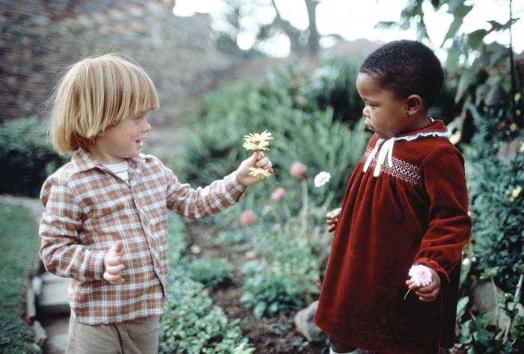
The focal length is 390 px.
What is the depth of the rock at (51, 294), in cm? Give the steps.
Opposite edges: (51, 274), (51, 315)
Actual span ≈ 29.7 cm
Span in pixels = 315 − 274 = 41 px
Distance = focal length × actual span ÷ span in pixels = 390 × 29.7 ÷ 41 = 282.5 cm
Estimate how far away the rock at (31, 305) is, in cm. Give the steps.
Opposite edges: (30, 287), (30, 318)
Actual span ≈ 20.4 cm
Span in pixels = 318 − 287 = 31 px
Distance = focal length × actual span ÷ span in pixels = 390 × 20.4 ÷ 31 = 256.6 cm
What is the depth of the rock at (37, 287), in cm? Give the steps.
Opposite edges: (37, 276), (36, 295)
Actual span ≈ 14.5 cm
Span in pixels = √((37 − 36)² + (295 − 276)²) = 19 px
Distance = focal length × actual span ÷ span in pixels = 390 × 14.5 ÷ 19 = 297.6 cm
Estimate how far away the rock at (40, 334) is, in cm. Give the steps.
Opposite edges: (35, 320), (42, 345)
Actual span ≈ 15.9 cm
Span in pixels = √((42 − 35)² + (345 − 320)²) = 26 px
Distance = focal length × actual span ÷ span in pixels = 390 × 15.9 ÷ 26 = 238.5 cm
